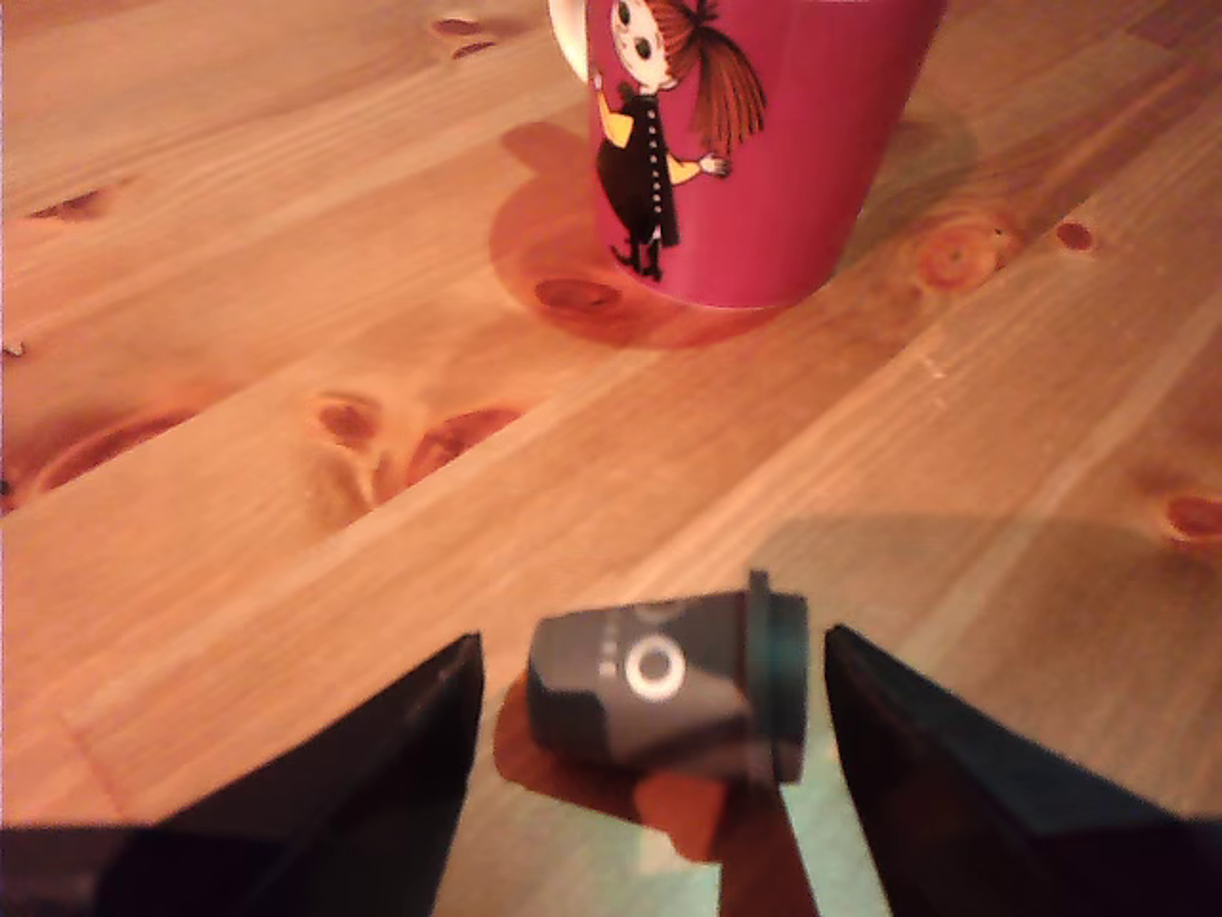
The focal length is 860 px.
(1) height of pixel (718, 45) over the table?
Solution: Roughly 2.7 inches
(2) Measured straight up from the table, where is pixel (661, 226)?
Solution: Roughly 0.9 inches
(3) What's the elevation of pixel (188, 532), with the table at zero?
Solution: Roughly 0.0 inches
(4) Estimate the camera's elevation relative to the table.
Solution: Roughly 5.8 inches
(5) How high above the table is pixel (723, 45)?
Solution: Roughly 2.7 inches
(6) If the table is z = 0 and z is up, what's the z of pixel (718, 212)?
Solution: Roughly 1.2 inches
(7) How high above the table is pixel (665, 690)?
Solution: Roughly 1.2 inches
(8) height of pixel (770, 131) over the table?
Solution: Roughly 2.1 inches
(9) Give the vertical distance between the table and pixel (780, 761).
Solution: Roughly 1.1 inches
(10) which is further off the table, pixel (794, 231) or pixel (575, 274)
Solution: Pixel (794, 231)
